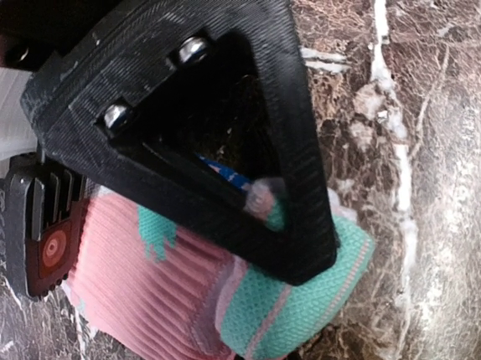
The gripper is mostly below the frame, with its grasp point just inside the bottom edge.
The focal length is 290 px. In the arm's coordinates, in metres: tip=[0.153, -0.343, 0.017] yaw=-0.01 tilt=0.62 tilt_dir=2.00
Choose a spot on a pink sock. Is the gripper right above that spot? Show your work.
Pink sock: pixel (142, 293)
Going straight down, the gripper lands at: (267, 352)
Error right in the image ≈ -0.049 m
Error up in the image ≈ 0.019 m
Image right, in the arm's axes = (cos(yaw), sin(yaw)) = (cos(-0.01), sin(-0.01)) = (1.000, -0.010)
Image up, in the arm's axes = (-sin(yaw), cos(yaw)) = (0.010, 1.000)
Move = error right × image right + error up × image up = -0.049 × (1.000, -0.010) + 0.019 × (0.010, 1.000) = (-0.049, 0.019) m
Goal = tip + move = (0.153, -0.343) + (-0.049, 0.019) = (0.104, -0.324) m
Distance to move = √((-0.049)² + 0.019²) = 0.053 m
Lined up (within 0.02 m)? 0.053 ≥ 0.02, so no
